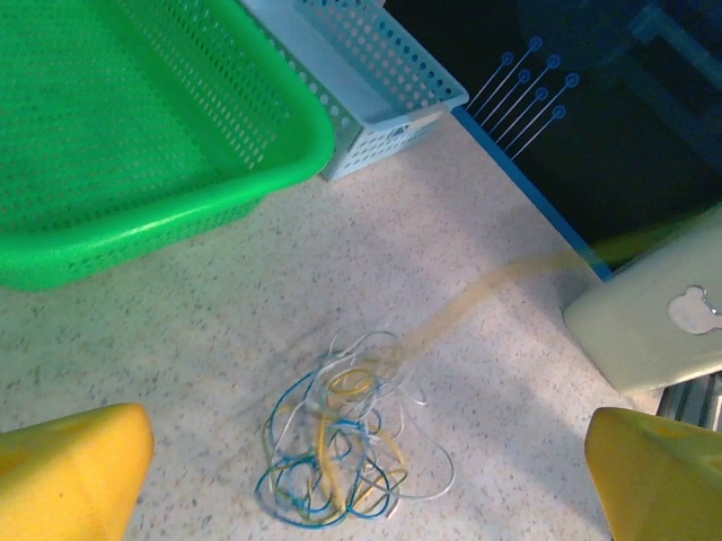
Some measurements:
Which half of the photo would you search to find the grey apple logo, right or left? -> right
In a 1x2 grid whose cells are indexed by increasing x, which cell contains the grey apple logo, column 0 or column 1? -> column 1
If this photo were printed and then turned round through a half circle, which side would the green basket at pixel x=153, y=115 be on, left or right? -> right
